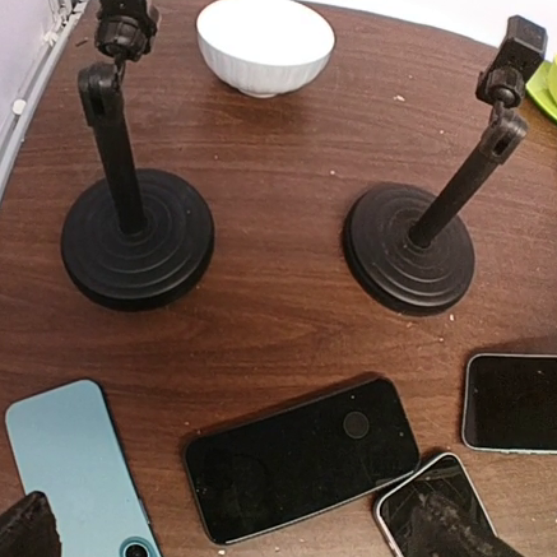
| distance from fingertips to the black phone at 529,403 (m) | 0.29 |
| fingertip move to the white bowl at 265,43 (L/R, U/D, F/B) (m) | right: 0.03, up: 0.16 and forward: 0.36 |
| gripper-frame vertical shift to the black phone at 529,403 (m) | down: 0.10 |
